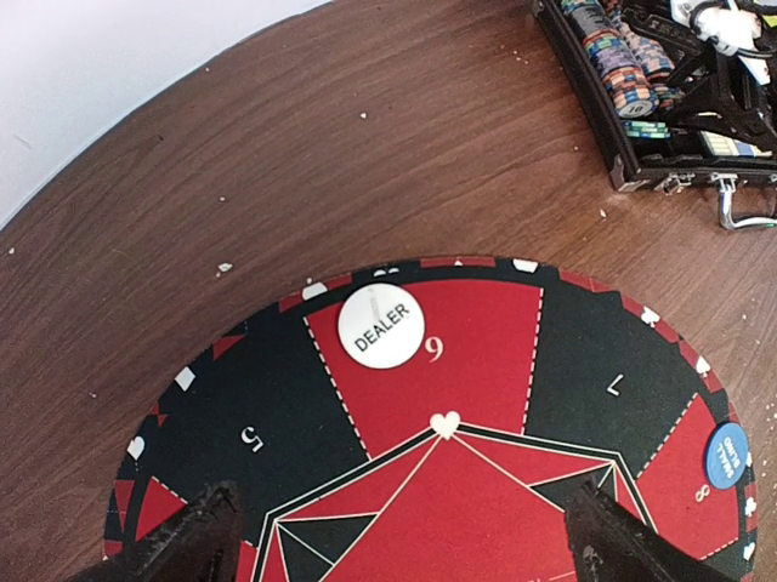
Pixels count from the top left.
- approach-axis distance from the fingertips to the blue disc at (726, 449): 9.3cm
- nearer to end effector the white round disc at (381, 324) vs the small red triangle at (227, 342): The white round disc
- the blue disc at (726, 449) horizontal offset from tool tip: Right: 23.2cm
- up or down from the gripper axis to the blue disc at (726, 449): Down
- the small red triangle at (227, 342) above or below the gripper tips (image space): Above
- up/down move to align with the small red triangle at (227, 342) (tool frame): Down: 2.8cm
